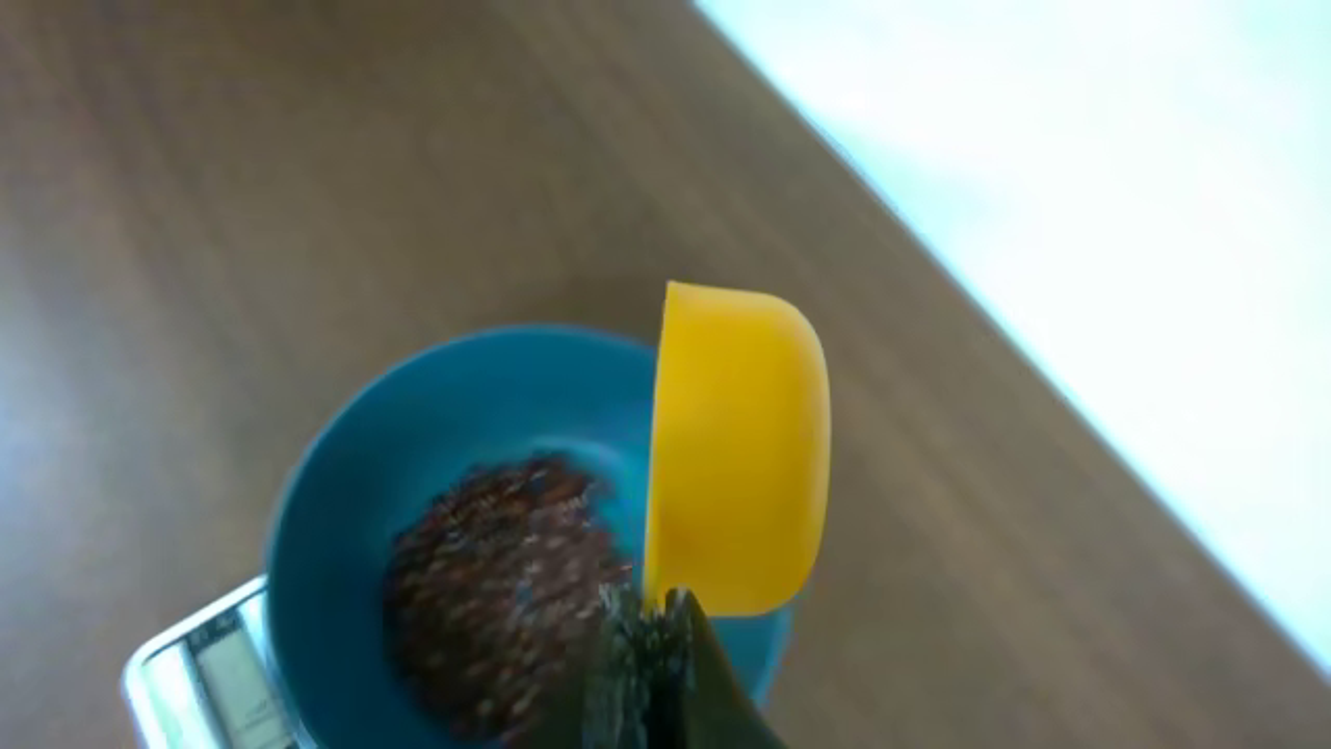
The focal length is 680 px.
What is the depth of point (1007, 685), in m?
0.332
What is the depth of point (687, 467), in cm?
10.5
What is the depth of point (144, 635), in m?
0.278
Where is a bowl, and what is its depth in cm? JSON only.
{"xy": [514, 392], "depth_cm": 27.8}
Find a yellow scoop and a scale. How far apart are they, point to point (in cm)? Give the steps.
Yellow scoop: at (741, 417), depth ≈ 10.7 cm
Scale: at (200, 677), depth ≈ 26.0 cm
Gap in the image plane ≈ 22.1 cm
Depth gap = 26.0 − 10.7 = 15.3 cm
Total distance = √(gap in the image plane² + depth gap²) = √(22.1² + 15.3²) = 26.9 cm
